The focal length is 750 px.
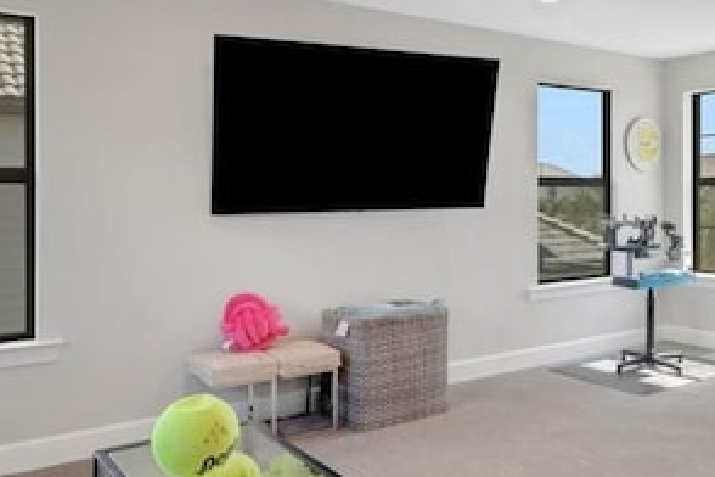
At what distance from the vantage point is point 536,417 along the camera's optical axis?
4.20 meters

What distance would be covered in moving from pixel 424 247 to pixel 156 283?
1.68m

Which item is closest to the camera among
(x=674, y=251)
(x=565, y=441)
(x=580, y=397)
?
(x=565, y=441)

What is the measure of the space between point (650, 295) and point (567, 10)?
2.08 meters

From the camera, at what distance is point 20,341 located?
3823 millimetres

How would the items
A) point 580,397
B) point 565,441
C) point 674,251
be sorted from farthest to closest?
point 674,251 > point 580,397 > point 565,441

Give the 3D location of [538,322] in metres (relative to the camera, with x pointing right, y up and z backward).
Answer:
(1.36, -0.62, -5.43)

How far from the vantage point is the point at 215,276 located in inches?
168

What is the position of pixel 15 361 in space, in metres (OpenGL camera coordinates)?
(-1.53, -0.56, -3.78)

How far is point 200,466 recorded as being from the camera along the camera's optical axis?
2132 mm

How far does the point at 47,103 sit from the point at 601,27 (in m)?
3.43

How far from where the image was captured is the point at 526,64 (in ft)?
17.3

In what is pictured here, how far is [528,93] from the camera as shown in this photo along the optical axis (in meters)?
5.28

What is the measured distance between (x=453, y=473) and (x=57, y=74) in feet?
8.67

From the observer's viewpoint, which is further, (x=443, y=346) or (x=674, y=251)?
(x=674, y=251)

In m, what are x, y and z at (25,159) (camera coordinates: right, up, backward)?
(-1.52, 0.38, -3.82)

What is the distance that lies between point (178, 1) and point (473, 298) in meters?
2.59

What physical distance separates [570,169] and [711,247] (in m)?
1.43

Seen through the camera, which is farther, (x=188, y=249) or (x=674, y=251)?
(x=674, y=251)

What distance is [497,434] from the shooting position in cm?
396

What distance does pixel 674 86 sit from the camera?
5920mm

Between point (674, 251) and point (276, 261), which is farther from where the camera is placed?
point (674, 251)

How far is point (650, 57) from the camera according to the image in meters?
5.88
